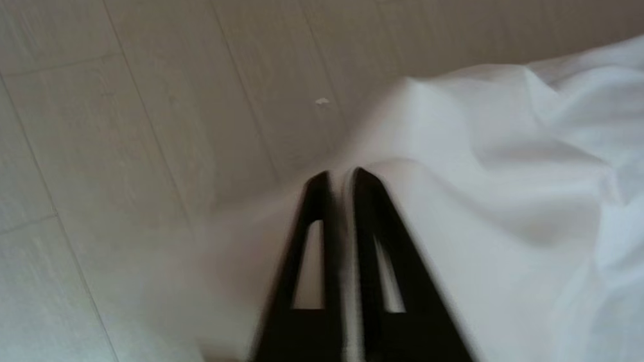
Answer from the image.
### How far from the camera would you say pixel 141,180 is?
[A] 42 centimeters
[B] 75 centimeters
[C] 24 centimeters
[B]

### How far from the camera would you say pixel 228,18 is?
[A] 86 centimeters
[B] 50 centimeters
[A]

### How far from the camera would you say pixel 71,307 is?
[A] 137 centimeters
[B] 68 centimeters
[B]

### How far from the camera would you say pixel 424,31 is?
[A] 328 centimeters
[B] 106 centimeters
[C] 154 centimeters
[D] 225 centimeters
[B]

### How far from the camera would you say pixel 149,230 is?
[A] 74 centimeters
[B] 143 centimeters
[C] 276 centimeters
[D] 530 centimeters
[A]

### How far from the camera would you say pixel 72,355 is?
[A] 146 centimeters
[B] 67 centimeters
[B]

